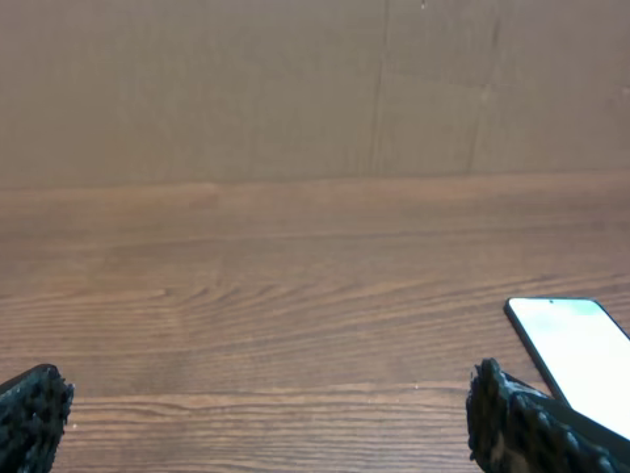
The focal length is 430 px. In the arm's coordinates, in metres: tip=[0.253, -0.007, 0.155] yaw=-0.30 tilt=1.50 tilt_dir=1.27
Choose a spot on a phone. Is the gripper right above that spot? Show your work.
Phone: at (601, 375)
Where the gripper would land: below the image
Gap right in the image ≈ 0.227 m
Gap up in the image ≈ 0.142 m
Image right, in the arm's axes = (cos(yaw), sin(yaw)) = (cos(-0.30), sin(-0.30)) = (0.955, -0.296)
Image up, in the arm's axes = (-sin(yaw), cos(yaw)) = (0.296, 0.955)
Move = gap right × image right + gap up × image up = 0.227 × (0.955, -0.296) + 0.142 × (0.296, 0.955) = (0.259, 0.068) m
Goal = tip + move = (0.253, -0.007) + (0.259, 0.068) = (0.512, 0.061) m
Length of the move = √(0.259² + 0.068²) = 0.268 m
Lined up (within 0.02 m)? 0.268 ≥ 0.02, so no
